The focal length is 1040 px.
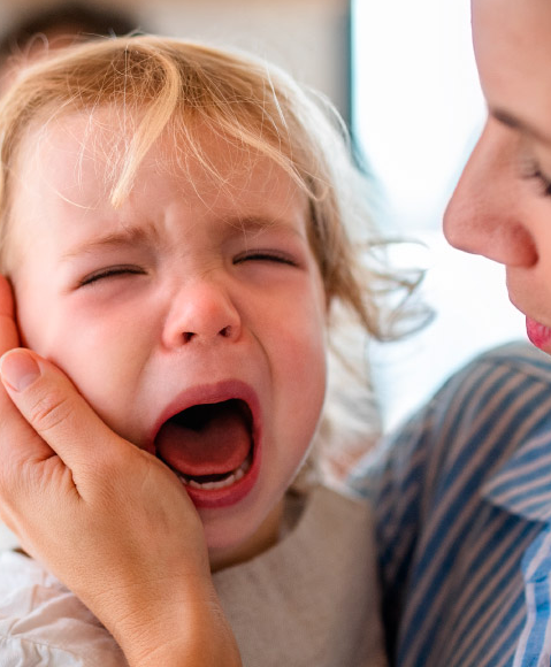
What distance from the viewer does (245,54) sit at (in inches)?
49.9

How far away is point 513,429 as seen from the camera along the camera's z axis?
1.22m

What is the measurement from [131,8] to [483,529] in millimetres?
3022

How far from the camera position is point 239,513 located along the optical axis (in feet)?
3.39

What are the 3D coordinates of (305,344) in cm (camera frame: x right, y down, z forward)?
(3, 1, 109)

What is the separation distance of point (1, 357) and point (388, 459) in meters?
0.53

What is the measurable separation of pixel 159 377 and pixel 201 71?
0.36 metres

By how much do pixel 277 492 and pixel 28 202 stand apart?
15.7 inches

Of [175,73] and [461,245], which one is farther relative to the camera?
[175,73]

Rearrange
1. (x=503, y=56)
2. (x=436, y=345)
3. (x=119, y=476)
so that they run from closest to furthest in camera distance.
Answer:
(x=503, y=56) < (x=119, y=476) < (x=436, y=345)

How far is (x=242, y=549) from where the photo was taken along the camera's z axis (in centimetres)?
115

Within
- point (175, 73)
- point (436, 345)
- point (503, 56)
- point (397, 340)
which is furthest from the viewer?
point (436, 345)

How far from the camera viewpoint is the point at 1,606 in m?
0.98

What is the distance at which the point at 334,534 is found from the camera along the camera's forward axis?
1.21 m

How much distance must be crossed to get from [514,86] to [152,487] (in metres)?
0.47

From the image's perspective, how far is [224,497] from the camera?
1020 mm

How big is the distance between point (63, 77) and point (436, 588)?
0.70 meters

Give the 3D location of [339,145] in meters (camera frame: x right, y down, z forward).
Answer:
(0.08, -0.24, 1.36)

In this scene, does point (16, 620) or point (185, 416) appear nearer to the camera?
point (16, 620)

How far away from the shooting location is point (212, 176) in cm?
105

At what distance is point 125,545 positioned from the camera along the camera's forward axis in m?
0.90

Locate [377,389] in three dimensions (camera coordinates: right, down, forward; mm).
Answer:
(179, 98, 1808)

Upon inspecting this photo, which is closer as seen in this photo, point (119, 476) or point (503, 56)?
point (503, 56)
